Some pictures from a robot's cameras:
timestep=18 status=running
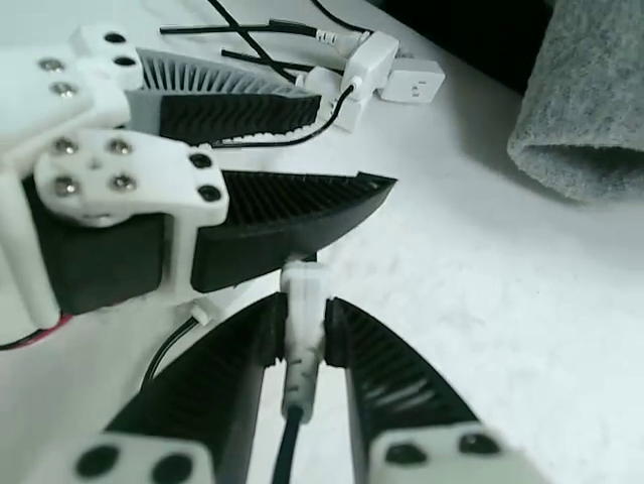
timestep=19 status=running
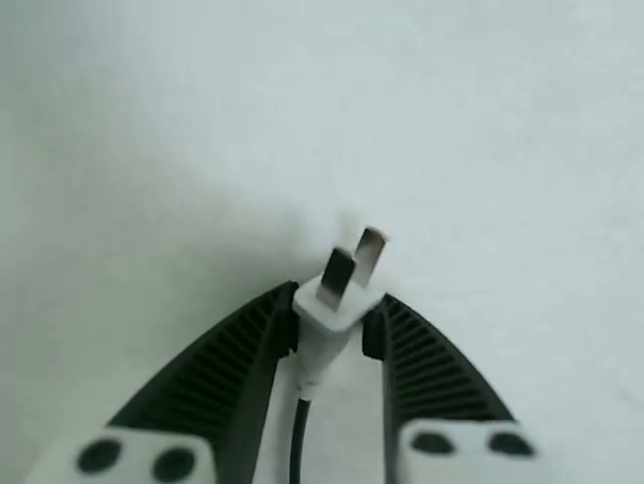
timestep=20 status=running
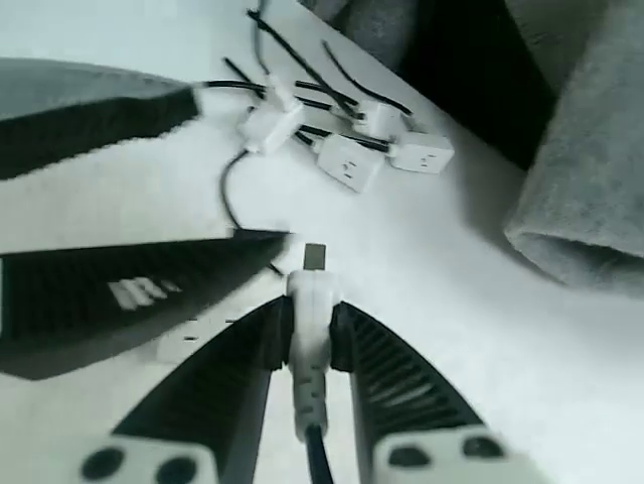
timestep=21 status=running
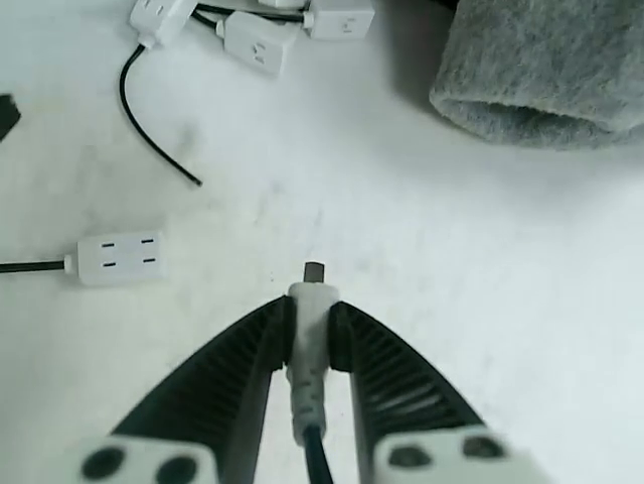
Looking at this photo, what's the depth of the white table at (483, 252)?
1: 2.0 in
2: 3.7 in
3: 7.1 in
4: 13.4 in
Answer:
4
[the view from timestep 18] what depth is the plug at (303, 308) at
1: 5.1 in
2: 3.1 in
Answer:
1
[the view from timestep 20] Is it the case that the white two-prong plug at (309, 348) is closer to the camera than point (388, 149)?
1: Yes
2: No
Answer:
1
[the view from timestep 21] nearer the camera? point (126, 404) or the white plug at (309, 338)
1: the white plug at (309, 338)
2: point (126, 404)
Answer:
1
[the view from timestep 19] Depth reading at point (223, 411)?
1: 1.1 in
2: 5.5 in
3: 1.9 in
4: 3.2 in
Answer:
4
